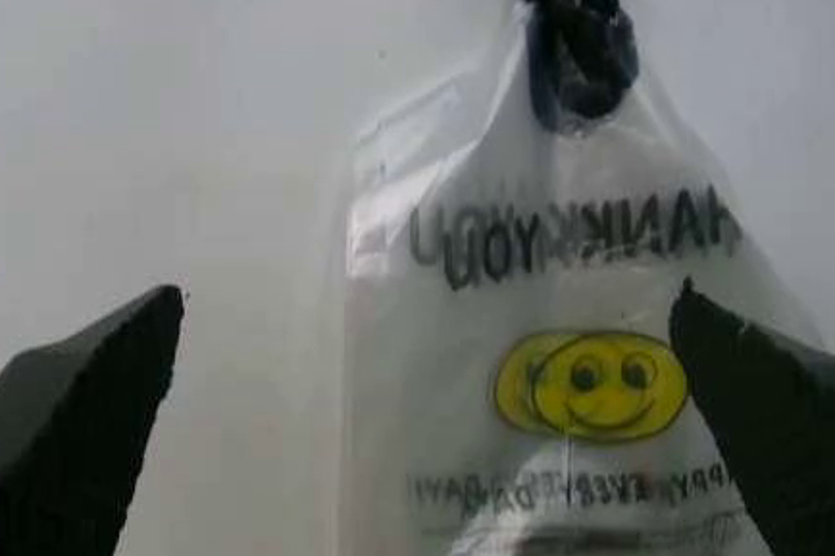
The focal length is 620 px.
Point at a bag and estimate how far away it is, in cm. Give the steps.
Location: (539, 491)
Opposite edges: (346, 290), (789, 298)
Apparent size = √((789 - 346)² + (298 - 290)²) = 443 px
Actual size ≈ 30.9 cm
Distance from the camera = focal length × actual size / apparent size = 620 × 30.9 / 443 = 43.2 cm
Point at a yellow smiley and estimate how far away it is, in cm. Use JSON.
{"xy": [578, 385], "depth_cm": 44.5}
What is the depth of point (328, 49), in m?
0.424
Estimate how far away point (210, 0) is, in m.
0.407
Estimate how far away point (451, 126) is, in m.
0.421
